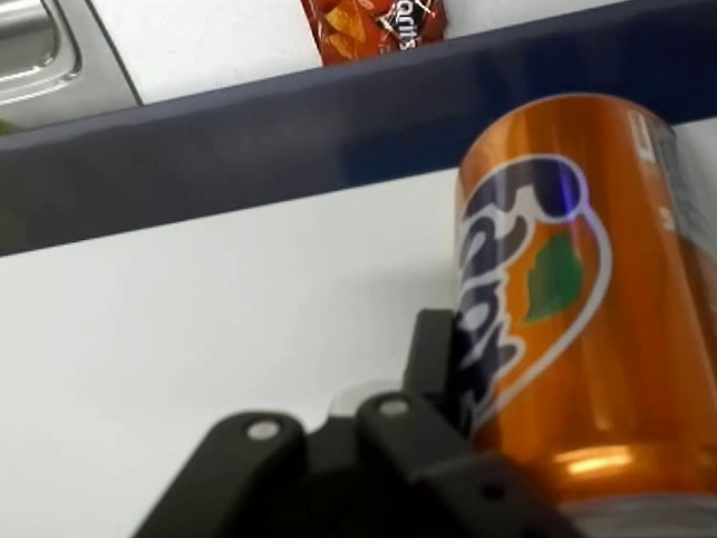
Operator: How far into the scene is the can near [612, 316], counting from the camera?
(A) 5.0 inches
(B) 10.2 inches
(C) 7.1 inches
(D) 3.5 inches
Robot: A
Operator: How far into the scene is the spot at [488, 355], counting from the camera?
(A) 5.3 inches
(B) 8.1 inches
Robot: A
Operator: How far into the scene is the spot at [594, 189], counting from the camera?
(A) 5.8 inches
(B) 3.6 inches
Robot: A
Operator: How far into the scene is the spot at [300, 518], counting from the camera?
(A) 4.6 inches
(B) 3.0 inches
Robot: A
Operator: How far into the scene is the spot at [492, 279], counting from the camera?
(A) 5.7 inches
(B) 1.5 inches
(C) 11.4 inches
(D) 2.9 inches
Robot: A
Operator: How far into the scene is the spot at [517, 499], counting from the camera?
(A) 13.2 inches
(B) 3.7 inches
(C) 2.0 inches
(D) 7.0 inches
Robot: B
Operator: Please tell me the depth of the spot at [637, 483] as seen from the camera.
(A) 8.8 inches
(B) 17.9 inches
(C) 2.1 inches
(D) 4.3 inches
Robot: D
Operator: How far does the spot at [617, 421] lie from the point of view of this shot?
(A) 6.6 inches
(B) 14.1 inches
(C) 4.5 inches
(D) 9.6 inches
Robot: C
